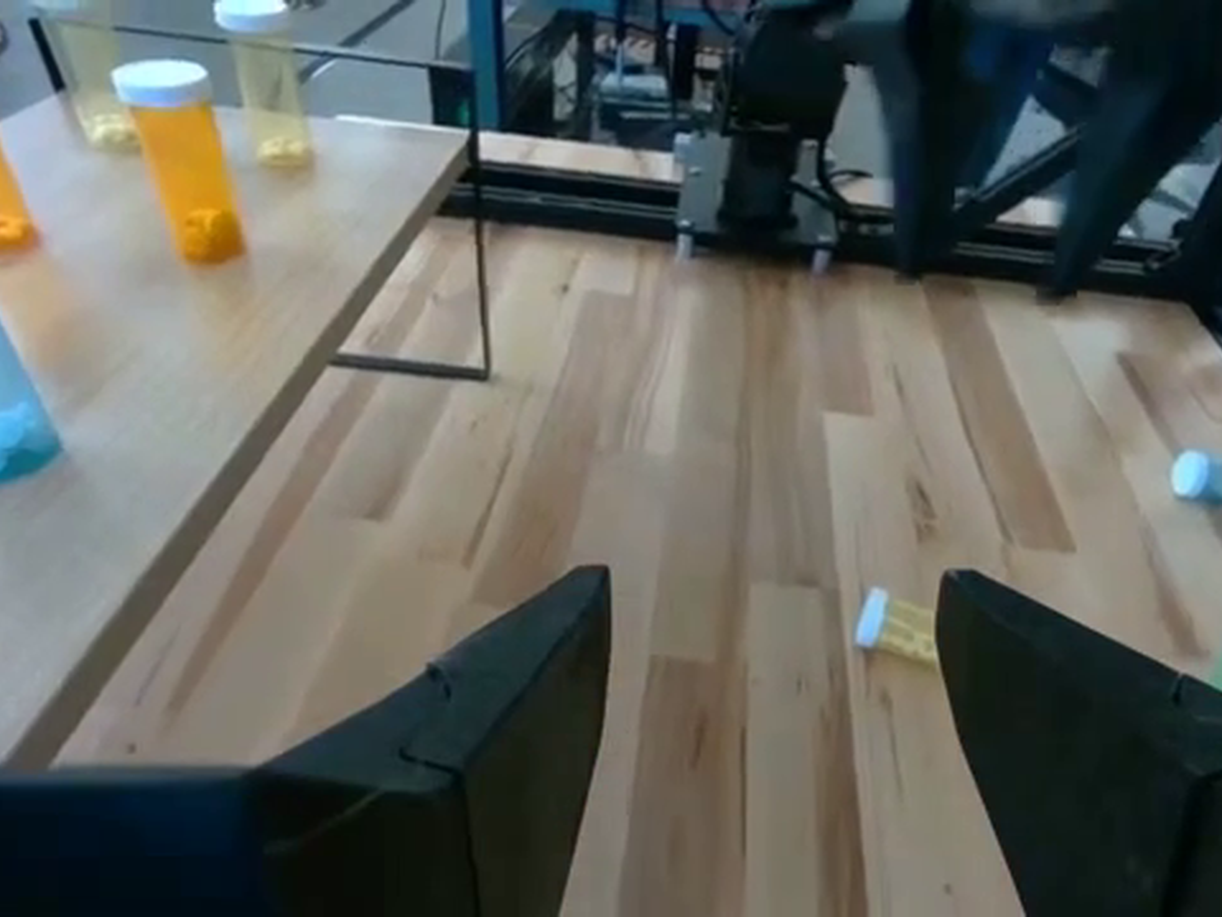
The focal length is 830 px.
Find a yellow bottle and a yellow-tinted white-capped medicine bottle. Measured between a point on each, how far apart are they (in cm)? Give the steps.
Yellow bottle: at (164, 87), depth ≈ 25.3 cm
Yellow-tinted white-capped medicine bottle: at (283, 131), depth ≈ 35.6 cm
Gap in the image plane ≈ 3.3 cm
Depth gap = 35.6 − 25.3 = 10.3 cm
Total distance = √(gap in the image plane² + depth gap²) = √(3.3² + 10.3²) = 10.8 cm
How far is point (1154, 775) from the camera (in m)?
0.065
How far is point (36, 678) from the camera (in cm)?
16.8
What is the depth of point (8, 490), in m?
0.204
